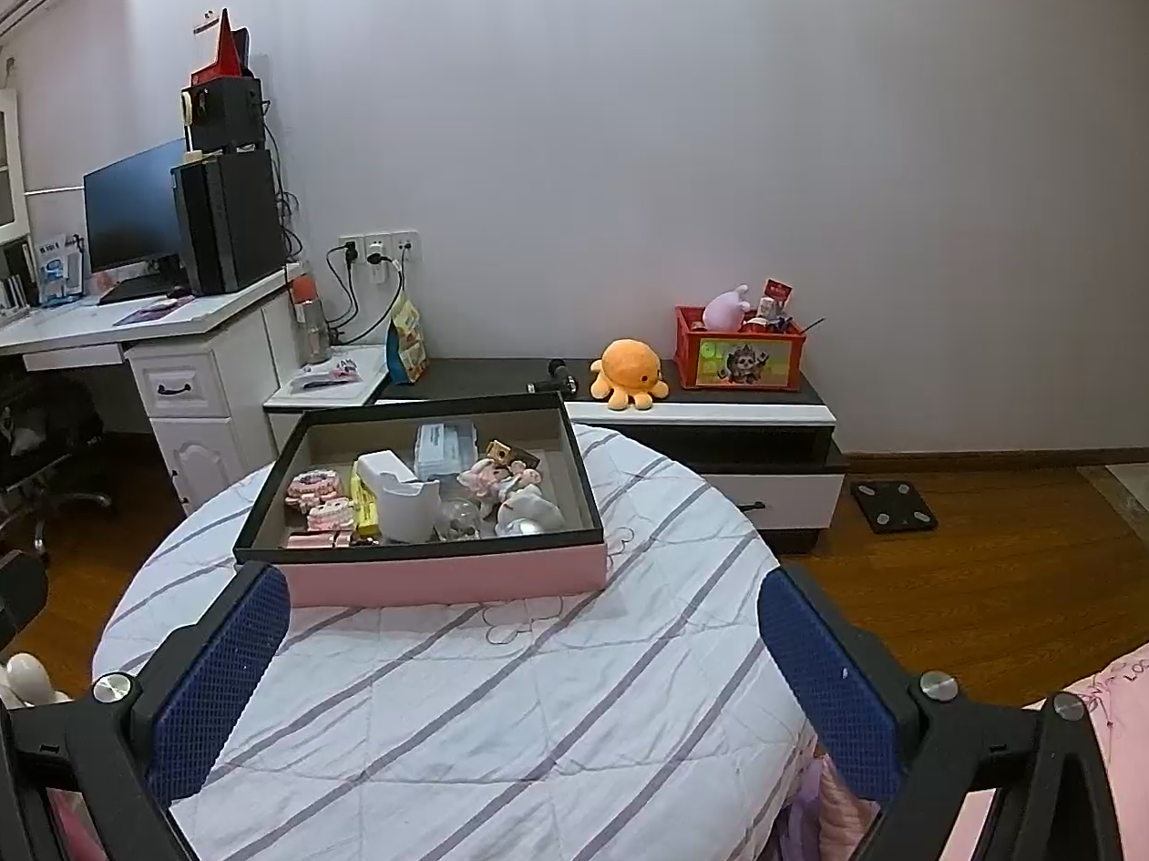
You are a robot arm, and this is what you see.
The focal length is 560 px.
Can you see whether the striped cloth or the low cabinet is farther from the camera?
a) the low cabinet
b) the striped cloth
-> a)
Give me the width of the orange plush octopus, please.
a) 0.04 meters
b) 0.10 meters
c) 0.06 meters
d) 0.16 meters
-> d)
What is the distance between the orange plush octopus at column 629, row 374 and the striped cloth at column 486, row 743, measured point to point?
a) 1.11 meters
b) 0.62 meters
-> a)
How far apart, point to point, are the low cabinet at column 713, row 415 and the red crate at column 741, row 356?
a) 0.20 meters
b) 0.33 meters
-> a)
